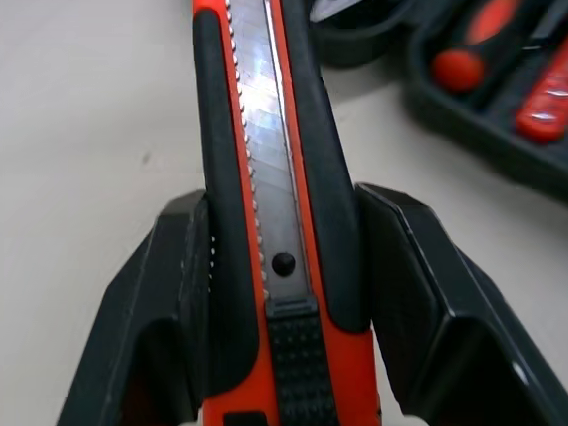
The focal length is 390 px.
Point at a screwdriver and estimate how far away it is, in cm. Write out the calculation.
Location: (492, 23)
Opposite edges: (464, 15), (506, 48)
Apparent size = sqrt((506 - 464)^2 + (48 - 15)^2) = 53 px
True size ≈ 2.5 cm
Depth = focal length * true size / apparent size = 390 * 2.5 / 53 = 18.4 cm
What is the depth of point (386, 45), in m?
0.20
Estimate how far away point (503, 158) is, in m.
0.17
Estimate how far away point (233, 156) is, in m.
0.10
